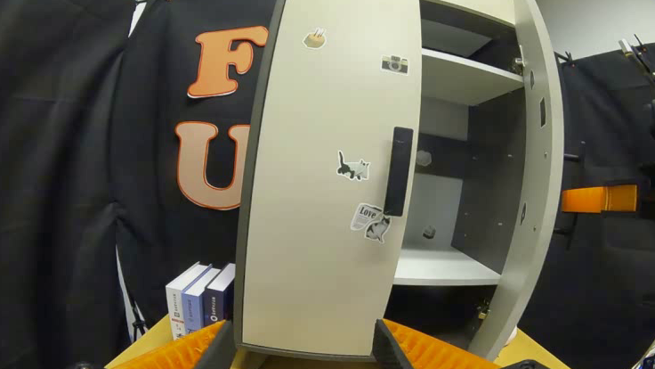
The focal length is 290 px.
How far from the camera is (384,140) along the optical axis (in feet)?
1.501

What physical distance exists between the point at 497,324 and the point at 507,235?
21.3cm

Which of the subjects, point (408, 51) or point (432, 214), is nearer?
point (408, 51)

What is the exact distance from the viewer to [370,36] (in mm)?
446

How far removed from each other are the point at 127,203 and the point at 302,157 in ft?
2.610

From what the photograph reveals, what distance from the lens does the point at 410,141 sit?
16.79 inches

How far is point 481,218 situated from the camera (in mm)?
632

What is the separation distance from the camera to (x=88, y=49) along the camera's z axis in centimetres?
58.7

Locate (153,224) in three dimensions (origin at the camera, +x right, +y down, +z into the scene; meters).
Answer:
(-0.640, 0.167, 0.901)

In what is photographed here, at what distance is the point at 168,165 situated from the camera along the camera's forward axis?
2.923 ft

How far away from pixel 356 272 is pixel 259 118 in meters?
0.339

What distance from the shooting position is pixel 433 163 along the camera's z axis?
0.743 m

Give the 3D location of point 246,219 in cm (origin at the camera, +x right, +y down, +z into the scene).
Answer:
(-13.3, 6.7, 45.5)

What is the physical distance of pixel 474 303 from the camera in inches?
22.08

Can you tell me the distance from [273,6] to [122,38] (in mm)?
611

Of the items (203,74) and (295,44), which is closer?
(295,44)

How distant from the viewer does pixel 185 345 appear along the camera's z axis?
0.105m

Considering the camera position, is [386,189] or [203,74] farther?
[203,74]

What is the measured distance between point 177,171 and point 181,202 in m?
0.126

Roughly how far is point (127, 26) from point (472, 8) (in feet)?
3.868

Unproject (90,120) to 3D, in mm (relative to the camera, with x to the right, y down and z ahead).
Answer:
(-792, -249, 689)
